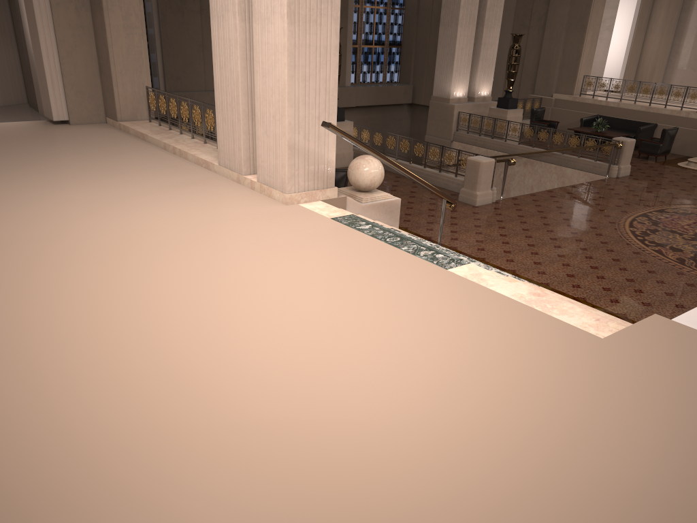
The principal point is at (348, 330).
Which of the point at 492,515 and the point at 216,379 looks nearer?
the point at 492,515

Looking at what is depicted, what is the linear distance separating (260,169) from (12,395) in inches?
184

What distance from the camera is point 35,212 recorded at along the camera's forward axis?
6.43m

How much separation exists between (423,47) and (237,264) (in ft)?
69.4

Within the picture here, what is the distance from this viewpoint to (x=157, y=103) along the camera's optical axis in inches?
418

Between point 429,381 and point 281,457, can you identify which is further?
point 429,381

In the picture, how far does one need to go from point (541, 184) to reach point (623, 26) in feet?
33.5

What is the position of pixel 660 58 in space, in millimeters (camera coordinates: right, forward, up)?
(11072, 21276, 9627)

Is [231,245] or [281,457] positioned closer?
[281,457]

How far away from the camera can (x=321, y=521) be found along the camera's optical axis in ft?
8.74

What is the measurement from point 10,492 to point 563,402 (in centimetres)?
298

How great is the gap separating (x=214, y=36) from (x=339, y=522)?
675cm

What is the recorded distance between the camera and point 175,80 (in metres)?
18.6

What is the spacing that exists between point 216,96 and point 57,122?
17.3 ft

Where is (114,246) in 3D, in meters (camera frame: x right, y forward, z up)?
(-2.19, 5.60, 0.78)

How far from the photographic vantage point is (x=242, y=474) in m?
2.91

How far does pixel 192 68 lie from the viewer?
1871 cm

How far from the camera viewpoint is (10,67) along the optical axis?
1640 centimetres

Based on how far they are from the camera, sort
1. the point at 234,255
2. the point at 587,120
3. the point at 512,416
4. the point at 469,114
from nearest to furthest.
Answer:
the point at 512,416, the point at 234,255, the point at 469,114, the point at 587,120

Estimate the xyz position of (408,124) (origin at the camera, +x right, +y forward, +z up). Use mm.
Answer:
(2554, 25421, 8732)

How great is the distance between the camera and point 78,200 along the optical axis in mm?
6884

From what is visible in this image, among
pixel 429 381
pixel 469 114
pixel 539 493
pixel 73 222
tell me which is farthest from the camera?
pixel 469 114

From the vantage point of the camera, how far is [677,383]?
384 cm
